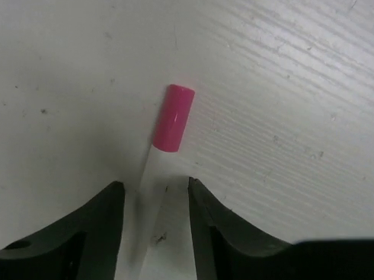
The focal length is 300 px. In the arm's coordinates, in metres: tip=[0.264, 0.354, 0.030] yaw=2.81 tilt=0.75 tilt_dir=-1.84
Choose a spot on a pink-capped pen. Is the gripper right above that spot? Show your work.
Pink-capped pen: at (159, 160)
Going straight down, the gripper lands at: (156, 184)
Offset right in the picture ≈ 0.001 m
Offset up in the picture ≈ 0.012 m
Picture right, in the arm's axes = (cos(yaw), sin(yaw)) = (cos(2.81), sin(2.81)) = (-0.946, 0.326)
Picture up, in the arm's axes = (-sin(yaw), cos(yaw)) = (-0.326, -0.946)
Move = offset right × picture right + offset up × picture up = 0.001 × (-0.946, 0.326) + 0.012 × (-0.326, -0.946) = (-0.005, -0.011) m
New position = tip + move = (0.264, 0.354) + (-0.005, -0.011) = (0.259, 0.343) m
Distance to move = √((-0.005)² + (-0.011)²) = 0.012 m
Lined up (within 0.02 m)? 0.012 < 0.02, so yes
